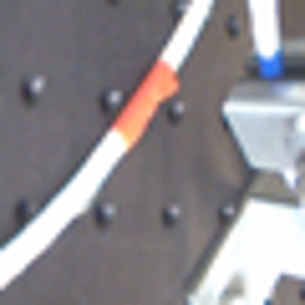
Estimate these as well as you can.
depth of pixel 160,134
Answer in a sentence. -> Pixel 160,134 has a depth from the camera of 16 cm.
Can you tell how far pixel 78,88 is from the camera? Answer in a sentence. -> Pixel 78,88 lies at roughly 14 cm from the camera.
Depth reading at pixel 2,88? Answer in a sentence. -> Pixel 2,88 appears at a camera distance of 13 cm.
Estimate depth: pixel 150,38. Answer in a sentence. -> Pixel 150,38 appears at a camera distance of 16 cm.
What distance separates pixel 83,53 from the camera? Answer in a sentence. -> The z-distance from the camera to pixel 83,53 is 15 cm.
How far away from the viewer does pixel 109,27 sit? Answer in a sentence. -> In this image, the depth of pixel 109,27 is roughly 15 cm.
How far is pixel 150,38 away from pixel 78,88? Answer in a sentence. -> As the crow flies, pixel 150,38 to pixel 78,88 is 3 cm.
